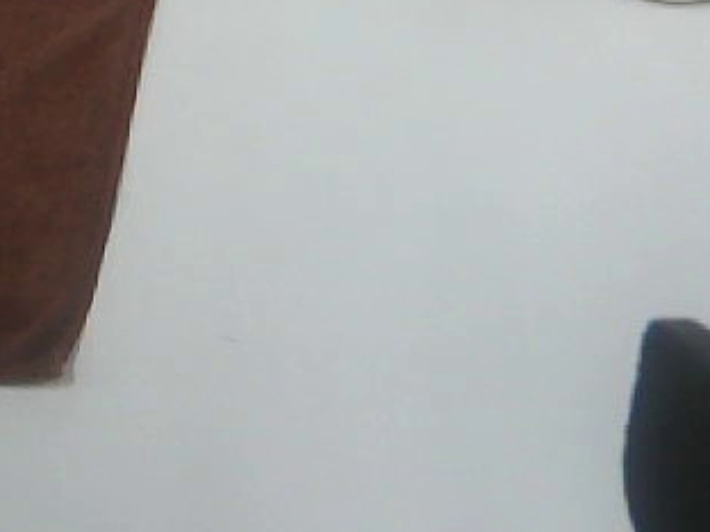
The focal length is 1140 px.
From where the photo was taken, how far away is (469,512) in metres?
0.358

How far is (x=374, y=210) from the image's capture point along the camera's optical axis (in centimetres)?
41.1

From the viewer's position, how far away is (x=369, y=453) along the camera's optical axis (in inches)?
14.40

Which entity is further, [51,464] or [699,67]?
[699,67]

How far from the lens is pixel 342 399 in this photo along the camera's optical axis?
0.374 meters

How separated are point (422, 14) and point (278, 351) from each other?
161 millimetres

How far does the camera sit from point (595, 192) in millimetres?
419

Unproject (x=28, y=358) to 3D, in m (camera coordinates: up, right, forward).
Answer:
(-0.030, -0.107, 0.375)

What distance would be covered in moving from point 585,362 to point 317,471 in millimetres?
95

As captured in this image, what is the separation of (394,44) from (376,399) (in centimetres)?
15.2

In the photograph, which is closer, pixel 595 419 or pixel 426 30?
pixel 595 419

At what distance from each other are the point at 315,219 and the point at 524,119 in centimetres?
9.2

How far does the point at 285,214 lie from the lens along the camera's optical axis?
409mm

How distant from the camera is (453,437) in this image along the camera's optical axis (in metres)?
0.369

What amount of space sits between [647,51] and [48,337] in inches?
10.03

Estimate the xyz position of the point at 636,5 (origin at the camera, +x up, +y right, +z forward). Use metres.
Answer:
(0.107, 0.115, 0.466)

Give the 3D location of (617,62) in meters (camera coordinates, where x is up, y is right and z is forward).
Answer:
(0.080, 0.104, 0.450)

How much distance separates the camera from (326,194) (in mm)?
414

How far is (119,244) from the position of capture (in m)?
0.400

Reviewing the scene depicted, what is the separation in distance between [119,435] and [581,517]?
0.468ft
